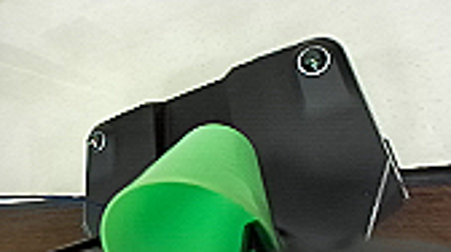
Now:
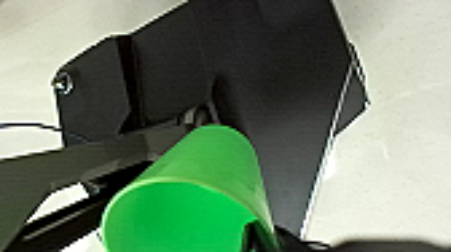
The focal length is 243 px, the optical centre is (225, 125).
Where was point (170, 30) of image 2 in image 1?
[204, 102]
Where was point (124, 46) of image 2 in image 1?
[159, 112]
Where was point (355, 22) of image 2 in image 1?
[385, 104]
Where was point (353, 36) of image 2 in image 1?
[383, 117]
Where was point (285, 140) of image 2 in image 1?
[316, 234]
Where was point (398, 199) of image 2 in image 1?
out of view
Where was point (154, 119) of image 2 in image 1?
hidden
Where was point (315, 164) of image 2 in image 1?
out of view
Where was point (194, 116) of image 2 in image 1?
hidden
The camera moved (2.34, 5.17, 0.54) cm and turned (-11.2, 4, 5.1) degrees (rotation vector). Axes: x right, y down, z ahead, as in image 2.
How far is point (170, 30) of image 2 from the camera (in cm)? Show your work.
Match in image 1: (204, 102)
Lens distortion: small
Without the rotation = (204, 102) rotated by (11.2, -4, -5.1) degrees = (181, 55)
Disparity in y = 55 - 30 = 25 px
Pixels from centre = 55 - 125 = -70 px
Depth = (focal length · move down - pixels from centre · move ahead) / disparity = (243 · 5.17 - (-70) · 0.54) / 25 = (1256.31 - (-37.8)) / 25 = 1294.11 / 25 = 51.8 cm
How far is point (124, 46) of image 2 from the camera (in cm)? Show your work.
Match in image 1: (159, 112)
Lens distortion: small
Without the rotation = (159, 112) rotated by (11.2, -4, -5.1) degrees = (135, 70)
Disparity in y = 70 - 46 = 24 px
Pixels from centre = 70 - 125 = -55 px
Depth = (focal length · move down - pixels from centre · move ahead) / disparity = (243 · 5.17 - (-55) · 0.54) / 24 = (1256.31 - (-29.7)) / 24 = 1286.01 / 24 = 53.6 cm
